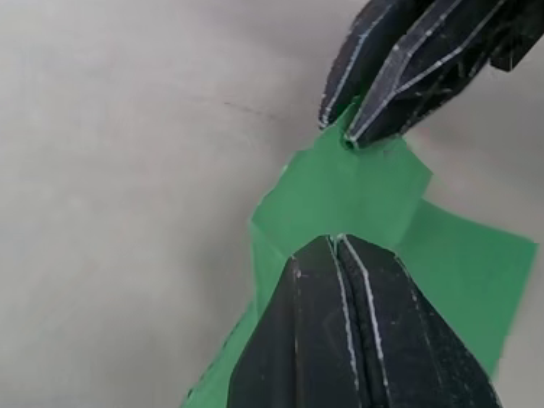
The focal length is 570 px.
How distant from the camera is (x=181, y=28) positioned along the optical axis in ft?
0.777

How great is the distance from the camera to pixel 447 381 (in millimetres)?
61

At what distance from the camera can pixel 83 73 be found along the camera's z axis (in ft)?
0.690

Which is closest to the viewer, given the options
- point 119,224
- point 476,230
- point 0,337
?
point 0,337

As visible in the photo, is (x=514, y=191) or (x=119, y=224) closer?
(x=119, y=224)

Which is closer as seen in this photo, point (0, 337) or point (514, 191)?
point (0, 337)

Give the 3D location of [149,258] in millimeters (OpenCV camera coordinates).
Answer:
(-36, 16, 167)

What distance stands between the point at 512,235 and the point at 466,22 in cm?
8.3

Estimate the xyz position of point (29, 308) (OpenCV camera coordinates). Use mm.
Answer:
(-64, 28, 151)

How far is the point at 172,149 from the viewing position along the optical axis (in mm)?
195

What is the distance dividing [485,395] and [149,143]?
0.154 m

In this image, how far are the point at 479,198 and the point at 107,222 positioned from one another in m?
0.134

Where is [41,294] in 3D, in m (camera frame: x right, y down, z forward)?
(-0.062, 0.024, 0.154)

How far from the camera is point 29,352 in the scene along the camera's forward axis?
0.472ft

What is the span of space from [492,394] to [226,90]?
6.84 inches

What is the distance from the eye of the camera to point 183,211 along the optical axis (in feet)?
0.588

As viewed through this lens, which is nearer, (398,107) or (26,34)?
(398,107)

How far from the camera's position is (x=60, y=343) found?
14.7cm

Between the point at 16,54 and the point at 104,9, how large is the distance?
43mm

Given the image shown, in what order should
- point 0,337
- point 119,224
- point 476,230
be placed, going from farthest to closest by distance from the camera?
point 476,230, point 119,224, point 0,337

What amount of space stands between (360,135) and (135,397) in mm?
92

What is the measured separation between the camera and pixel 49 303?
0.503ft

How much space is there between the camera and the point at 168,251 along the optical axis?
6.68 inches
